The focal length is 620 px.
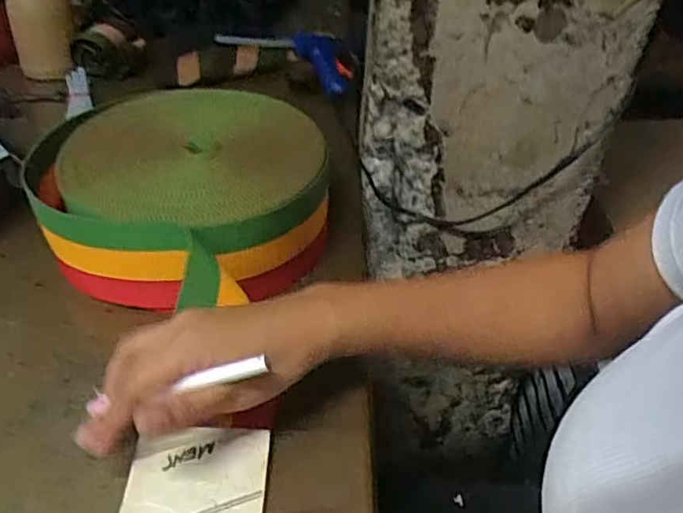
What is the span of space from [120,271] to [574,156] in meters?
0.38

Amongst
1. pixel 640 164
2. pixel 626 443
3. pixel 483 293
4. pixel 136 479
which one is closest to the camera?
pixel 626 443

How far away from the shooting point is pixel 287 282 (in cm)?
48.7

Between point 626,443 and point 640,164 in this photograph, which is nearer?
point 626,443

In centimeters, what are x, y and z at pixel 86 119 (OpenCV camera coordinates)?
(-21.2, -11.4, 51.7)

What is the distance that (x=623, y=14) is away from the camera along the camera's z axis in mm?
453

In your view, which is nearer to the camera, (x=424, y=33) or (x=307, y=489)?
(x=307, y=489)

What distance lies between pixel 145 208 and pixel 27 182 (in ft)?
0.31

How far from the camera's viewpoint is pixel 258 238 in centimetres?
44.5

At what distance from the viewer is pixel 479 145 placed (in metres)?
0.53

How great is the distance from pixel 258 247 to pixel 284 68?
0.41 m

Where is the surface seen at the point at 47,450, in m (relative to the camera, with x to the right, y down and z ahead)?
(-0.177, 0.117, 0.374)

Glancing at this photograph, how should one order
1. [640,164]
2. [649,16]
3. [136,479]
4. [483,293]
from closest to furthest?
[136,479] < [483,293] < [649,16] < [640,164]

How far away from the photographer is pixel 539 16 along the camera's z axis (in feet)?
1.49

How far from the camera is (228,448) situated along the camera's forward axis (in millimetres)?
368

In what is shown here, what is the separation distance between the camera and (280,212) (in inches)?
17.24

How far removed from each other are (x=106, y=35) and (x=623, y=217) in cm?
81.8

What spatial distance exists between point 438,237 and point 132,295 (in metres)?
0.28

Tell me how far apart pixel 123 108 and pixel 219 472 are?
338 mm

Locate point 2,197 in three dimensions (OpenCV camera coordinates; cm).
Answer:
(-31.7, -5.6, 58.0)

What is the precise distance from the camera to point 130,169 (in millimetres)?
477

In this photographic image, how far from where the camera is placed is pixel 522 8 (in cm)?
45.2

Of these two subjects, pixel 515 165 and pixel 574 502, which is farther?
pixel 515 165
